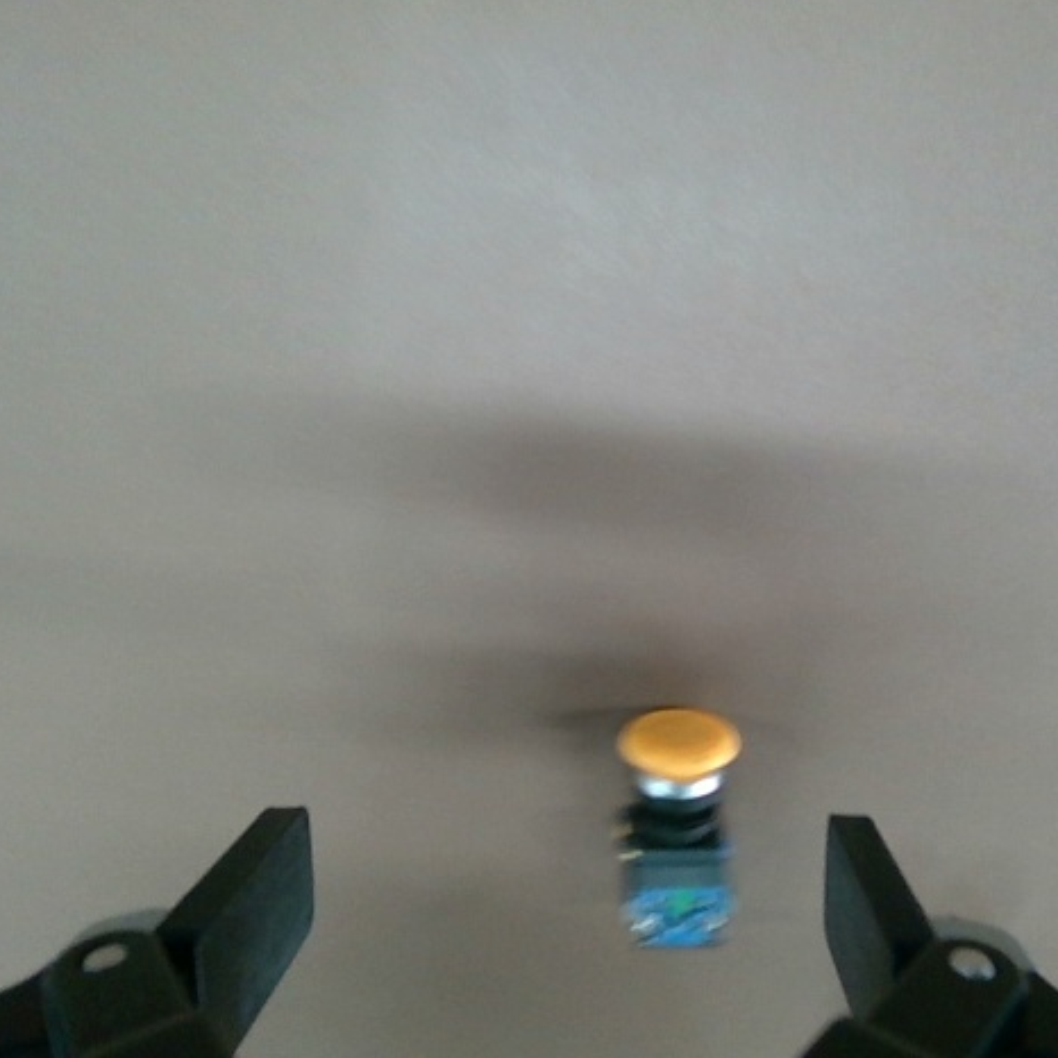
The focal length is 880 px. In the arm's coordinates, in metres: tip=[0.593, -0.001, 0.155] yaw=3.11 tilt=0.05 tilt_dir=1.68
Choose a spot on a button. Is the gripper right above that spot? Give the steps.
Button: at (675, 832)
Where the gripper would land: (597, 610)
Offset right in the picture ~ 0.026 m
Offset up in the picture ~ -0.069 m
Picture right, in the arm's axes = (cos(yaw), sin(yaw)) = (cos(3.11), sin(3.11)) = (-1.000, 0.032)
Picture up, in the arm's axes = (-sin(yaw), cos(yaw)) = (-0.032, -1.000)
Move = offset right * picture right + offset up * picture up = 0.026 * (-1.000, 0.032) + (-0.069) * (-0.032, -1.000) = (-0.024, 0.070) m
Goal = tip + move = (0.593, -0.001) + (-0.024, 0.070) = (0.569, 0.069) m
Length of the move = sqrt((-0.024)**2 + 0.070**2) = 0.074 m
Lined up (within 0.02 m)? 0.074 >= 0.02, so no
